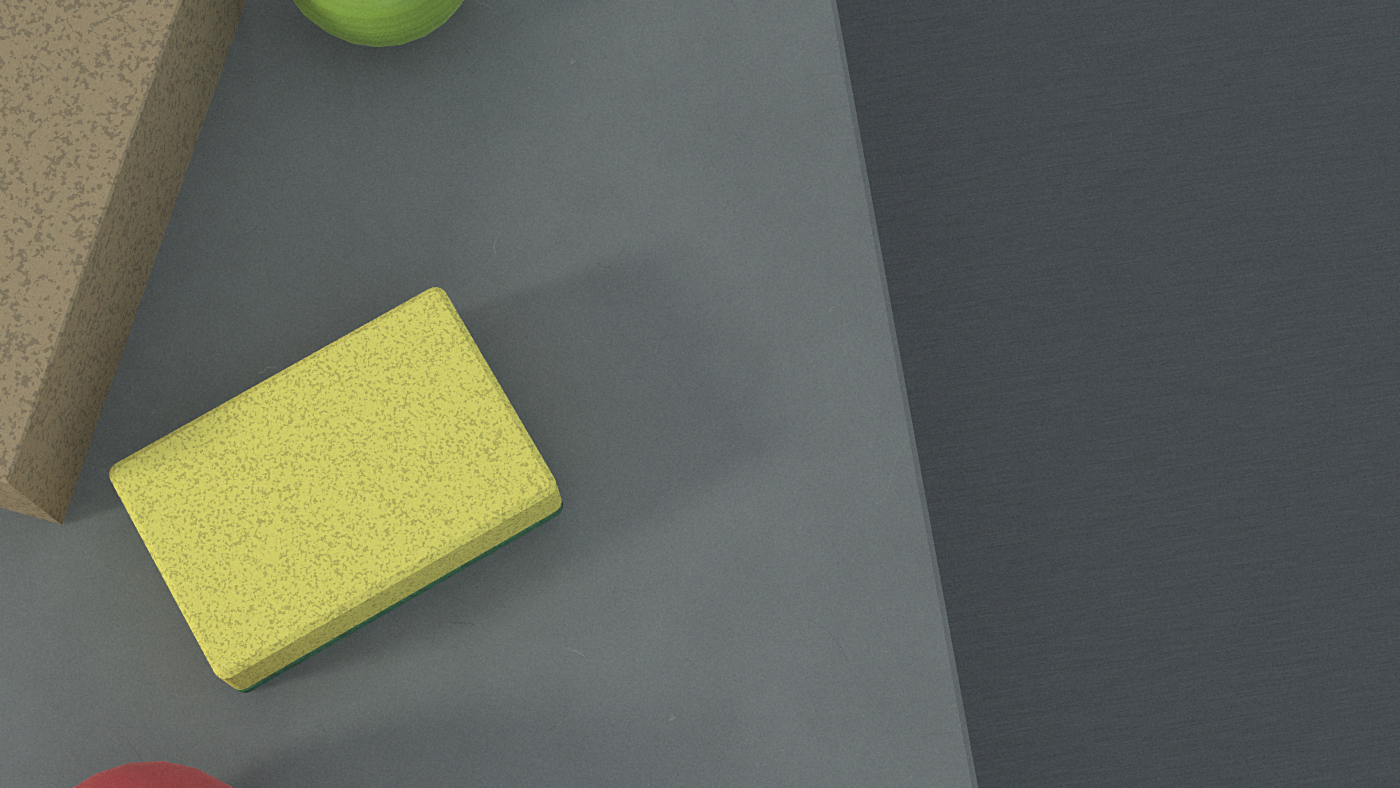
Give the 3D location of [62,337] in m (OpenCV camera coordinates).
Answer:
(-0.184, -0.016, 0.732)

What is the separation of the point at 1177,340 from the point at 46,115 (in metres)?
0.869

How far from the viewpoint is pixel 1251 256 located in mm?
1487

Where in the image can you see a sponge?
[336, 491]

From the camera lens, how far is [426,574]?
2.463 ft

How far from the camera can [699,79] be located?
811 millimetres

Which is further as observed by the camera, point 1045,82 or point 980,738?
point 1045,82

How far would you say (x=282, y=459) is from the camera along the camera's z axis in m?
0.747

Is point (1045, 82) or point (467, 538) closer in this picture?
point (467, 538)

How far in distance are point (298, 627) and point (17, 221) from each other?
14.4 cm

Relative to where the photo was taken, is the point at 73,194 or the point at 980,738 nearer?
the point at 73,194

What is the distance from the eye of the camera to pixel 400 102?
0.811 metres

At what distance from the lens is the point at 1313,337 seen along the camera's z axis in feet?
4.838

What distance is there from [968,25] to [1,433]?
0.911 meters

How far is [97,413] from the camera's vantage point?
78.2 cm

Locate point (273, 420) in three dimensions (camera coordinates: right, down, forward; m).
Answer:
(-0.126, 0.008, 0.750)

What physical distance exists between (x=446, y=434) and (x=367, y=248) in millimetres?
82

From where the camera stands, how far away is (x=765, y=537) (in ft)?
2.538
